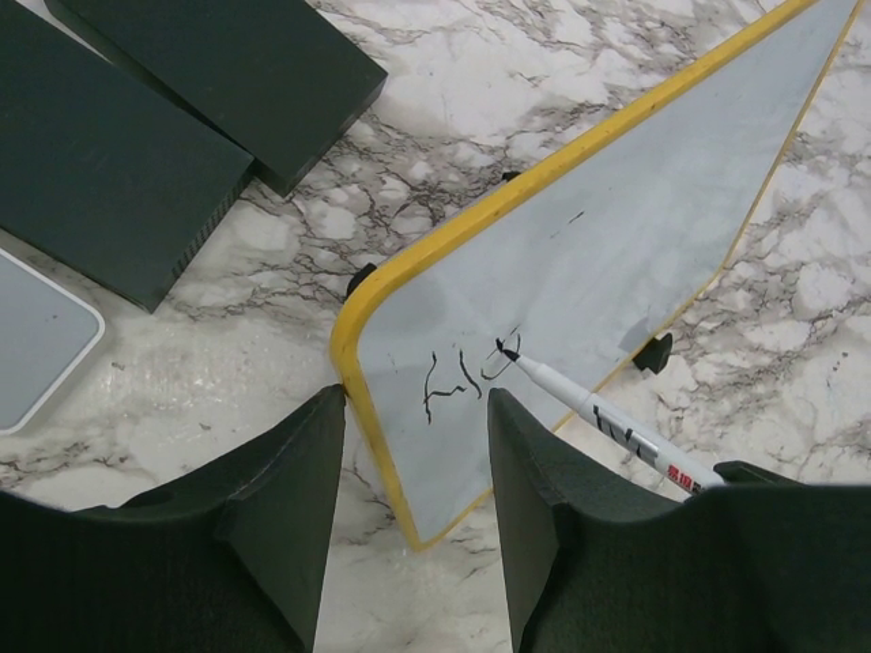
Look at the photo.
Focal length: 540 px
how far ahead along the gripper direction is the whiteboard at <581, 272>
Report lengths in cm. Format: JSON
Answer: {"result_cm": 7.0}
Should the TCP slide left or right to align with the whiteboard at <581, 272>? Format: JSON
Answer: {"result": "right"}
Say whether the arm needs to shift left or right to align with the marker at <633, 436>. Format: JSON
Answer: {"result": "right"}
